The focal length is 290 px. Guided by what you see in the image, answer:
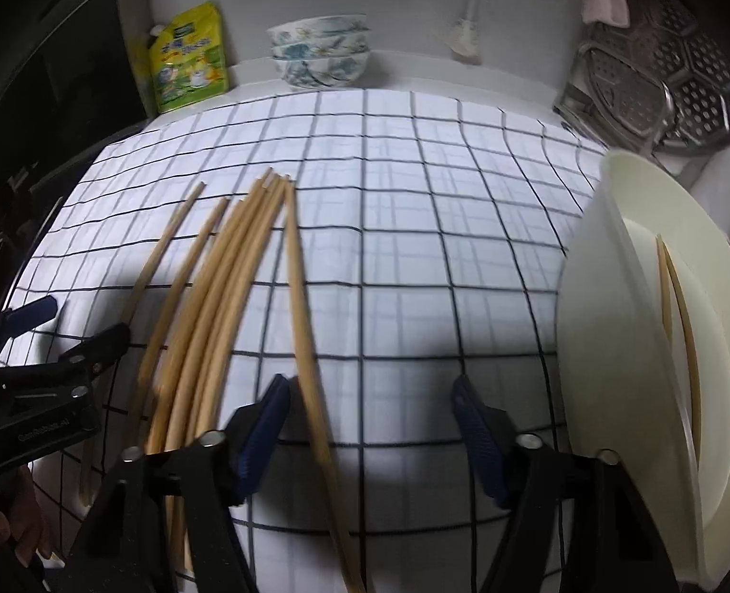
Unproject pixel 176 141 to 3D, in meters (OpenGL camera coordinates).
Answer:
(-0.206, 0.173, -0.239)

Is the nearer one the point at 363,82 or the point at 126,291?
the point at 126,291

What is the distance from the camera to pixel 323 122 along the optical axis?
24.1cm

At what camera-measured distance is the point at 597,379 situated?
0.268ft

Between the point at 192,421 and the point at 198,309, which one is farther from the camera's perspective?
the point at 198,309

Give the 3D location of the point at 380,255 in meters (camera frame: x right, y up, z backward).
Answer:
(0.009, 0.023, -0.162)

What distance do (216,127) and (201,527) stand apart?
0.33 metres

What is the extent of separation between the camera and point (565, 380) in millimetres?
110

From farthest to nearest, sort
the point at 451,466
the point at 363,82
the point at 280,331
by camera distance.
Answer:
1. the point at 363,82
2. the point at 280,331
3. the point at 451,466

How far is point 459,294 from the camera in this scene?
150 millimetres

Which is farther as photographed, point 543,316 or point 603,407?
point 543,316

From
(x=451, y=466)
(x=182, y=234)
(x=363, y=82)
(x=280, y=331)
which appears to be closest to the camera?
(x=451, y=466)

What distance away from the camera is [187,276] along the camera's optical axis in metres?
0.15

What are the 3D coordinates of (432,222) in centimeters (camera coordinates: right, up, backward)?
(4.2, 4.7, -17.7)

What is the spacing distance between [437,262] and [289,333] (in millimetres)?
88

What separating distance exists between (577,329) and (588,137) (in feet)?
1.35

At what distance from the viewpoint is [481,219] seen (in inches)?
7.16

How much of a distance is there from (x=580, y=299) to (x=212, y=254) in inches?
7.69

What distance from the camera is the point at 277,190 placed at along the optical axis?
186 mm

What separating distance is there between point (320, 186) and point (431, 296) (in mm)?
110

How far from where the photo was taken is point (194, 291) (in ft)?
0.47

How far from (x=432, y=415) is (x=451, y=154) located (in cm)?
20.8

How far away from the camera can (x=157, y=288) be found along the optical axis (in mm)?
148
